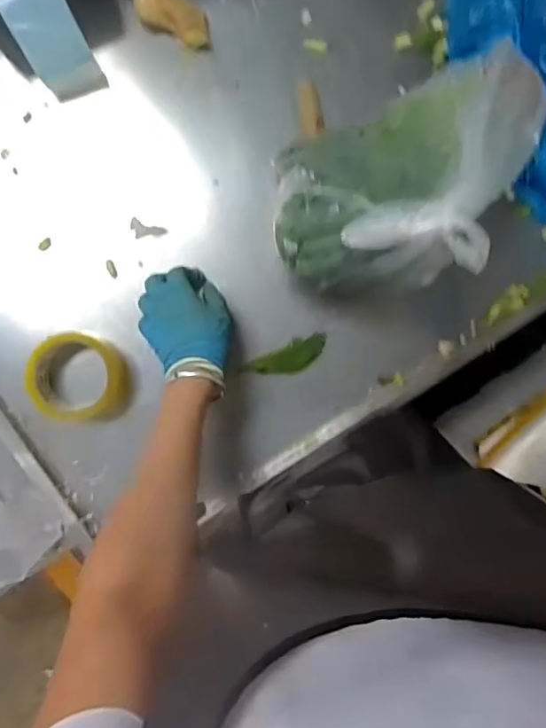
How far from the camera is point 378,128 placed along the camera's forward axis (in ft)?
1.92

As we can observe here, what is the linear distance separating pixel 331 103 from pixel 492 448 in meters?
0.57

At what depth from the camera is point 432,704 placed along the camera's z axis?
0.722 ft

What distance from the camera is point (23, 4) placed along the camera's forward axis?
54.6cm

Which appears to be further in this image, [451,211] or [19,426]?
[19,426]

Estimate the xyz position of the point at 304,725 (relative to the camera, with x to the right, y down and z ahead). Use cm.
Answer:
(1.2, 14.2, 21.8)

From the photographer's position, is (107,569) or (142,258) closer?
(107,569)

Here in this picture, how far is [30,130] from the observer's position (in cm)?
63.5

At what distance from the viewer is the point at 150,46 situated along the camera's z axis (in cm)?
63.5

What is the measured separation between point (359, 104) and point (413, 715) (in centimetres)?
61.1

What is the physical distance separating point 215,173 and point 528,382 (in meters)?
0.73

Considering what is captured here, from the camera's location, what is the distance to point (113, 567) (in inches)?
15.83

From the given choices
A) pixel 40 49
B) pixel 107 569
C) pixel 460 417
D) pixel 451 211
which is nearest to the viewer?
pixel 107 569

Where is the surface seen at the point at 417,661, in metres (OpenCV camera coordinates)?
(0.062, 0.128, 0.237)

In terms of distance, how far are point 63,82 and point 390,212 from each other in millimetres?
406

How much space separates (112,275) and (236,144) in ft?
0.70

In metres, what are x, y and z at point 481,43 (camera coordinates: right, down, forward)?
(0.236, -0.362, 0.611)

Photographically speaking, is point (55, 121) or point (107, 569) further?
point (55, 121)

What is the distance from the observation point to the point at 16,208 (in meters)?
0.64

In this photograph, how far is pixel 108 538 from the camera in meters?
0.42

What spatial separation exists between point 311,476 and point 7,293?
0.41 m

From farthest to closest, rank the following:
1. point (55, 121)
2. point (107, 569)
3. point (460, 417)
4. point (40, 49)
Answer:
point (460, 417)
point (55, 121)
point (40, 49)
point (107, 569)

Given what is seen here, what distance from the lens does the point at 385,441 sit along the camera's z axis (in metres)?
0.56
